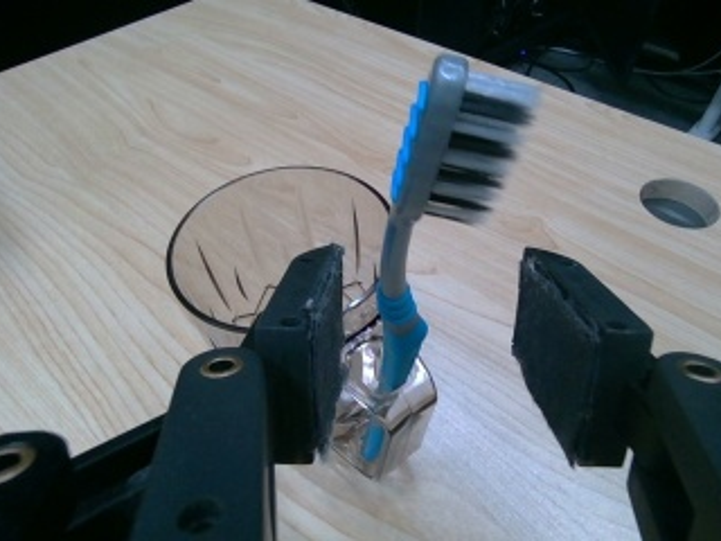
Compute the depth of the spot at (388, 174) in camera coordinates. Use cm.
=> 34.7 centimetres
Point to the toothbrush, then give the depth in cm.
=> (426, 149), 7.4 centimetres
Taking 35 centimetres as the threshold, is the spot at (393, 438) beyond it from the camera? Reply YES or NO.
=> NO
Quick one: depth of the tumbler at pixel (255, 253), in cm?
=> 21.1 centimetres
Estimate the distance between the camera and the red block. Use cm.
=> I don't see any red block in this image.
